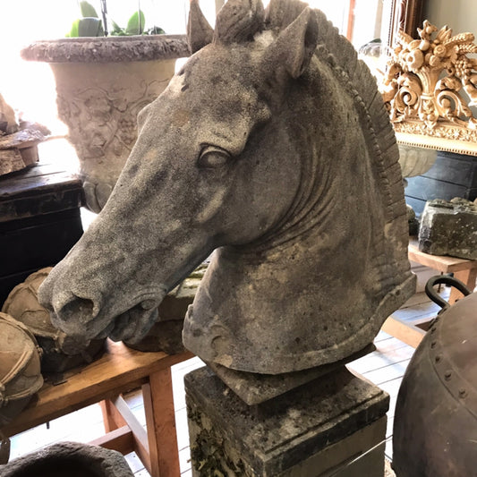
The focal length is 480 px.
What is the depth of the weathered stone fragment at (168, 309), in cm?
123.0
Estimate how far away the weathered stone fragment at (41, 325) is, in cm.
119.1
